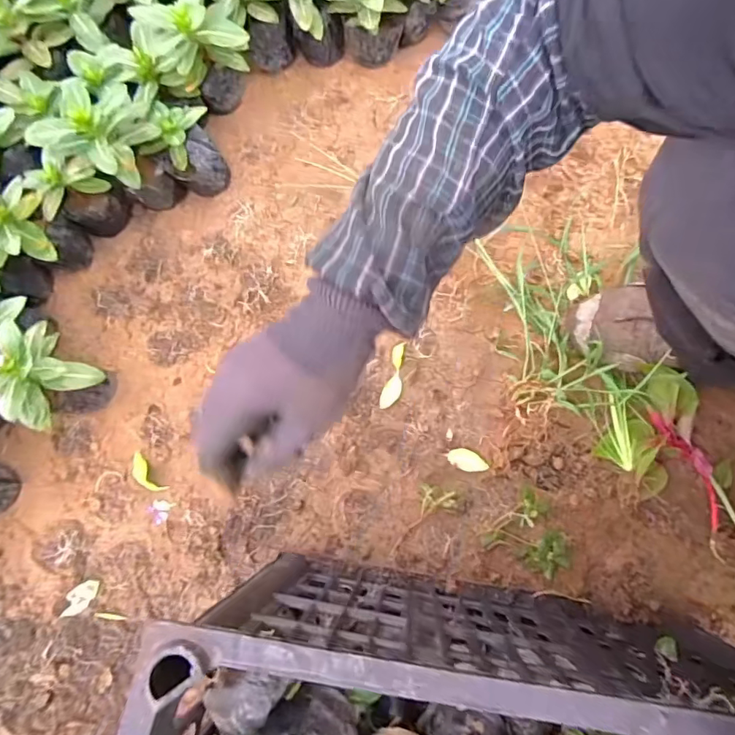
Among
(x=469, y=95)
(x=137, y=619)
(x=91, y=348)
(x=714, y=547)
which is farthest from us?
(x=91, y=348)

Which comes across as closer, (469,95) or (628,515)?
(469,95)

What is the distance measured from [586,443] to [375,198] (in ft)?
1.323

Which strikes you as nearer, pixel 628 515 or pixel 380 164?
pixel 380 164

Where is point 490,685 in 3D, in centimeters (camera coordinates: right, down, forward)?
(6.8, 17.4, 26.4)

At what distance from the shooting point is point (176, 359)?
1.979 ft

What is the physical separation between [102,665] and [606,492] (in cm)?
57.5

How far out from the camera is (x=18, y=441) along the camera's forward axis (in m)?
0.595

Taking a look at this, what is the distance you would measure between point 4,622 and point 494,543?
54.0 cm

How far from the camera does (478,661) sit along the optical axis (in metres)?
0.335

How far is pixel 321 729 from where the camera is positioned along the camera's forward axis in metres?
0.325

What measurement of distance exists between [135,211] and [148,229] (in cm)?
3.2

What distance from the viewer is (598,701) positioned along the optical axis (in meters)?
0.260

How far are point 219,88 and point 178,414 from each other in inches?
16.73

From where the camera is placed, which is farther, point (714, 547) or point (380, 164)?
point (714, 547)

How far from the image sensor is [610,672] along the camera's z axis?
340 mm

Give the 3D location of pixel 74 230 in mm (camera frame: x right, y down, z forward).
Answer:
(-347, -165, 601)

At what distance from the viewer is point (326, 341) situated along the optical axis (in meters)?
0.289

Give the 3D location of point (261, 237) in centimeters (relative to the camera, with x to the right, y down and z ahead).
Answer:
(-13.8, -17.4, 64.6)

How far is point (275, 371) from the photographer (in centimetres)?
27.7

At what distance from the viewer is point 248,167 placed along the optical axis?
0.664 m

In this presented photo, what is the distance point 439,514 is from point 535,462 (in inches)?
4.96

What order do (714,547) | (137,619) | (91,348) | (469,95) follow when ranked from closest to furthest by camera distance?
(469,95), (714,547), (137,619), (91,348)
